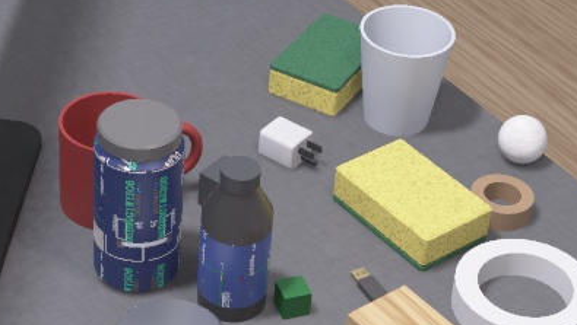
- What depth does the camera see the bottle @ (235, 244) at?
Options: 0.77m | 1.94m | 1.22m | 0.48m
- 1.22m
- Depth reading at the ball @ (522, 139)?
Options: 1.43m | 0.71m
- 1.43m
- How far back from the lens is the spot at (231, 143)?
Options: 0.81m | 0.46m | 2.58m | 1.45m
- 1.45m
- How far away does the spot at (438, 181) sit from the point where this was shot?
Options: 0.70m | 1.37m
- 1.37m
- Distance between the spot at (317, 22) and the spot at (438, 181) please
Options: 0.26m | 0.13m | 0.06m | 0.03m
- 0.26m
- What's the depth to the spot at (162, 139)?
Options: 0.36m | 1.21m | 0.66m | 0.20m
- 1.21m
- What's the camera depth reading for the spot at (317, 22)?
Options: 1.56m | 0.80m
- 1.56m
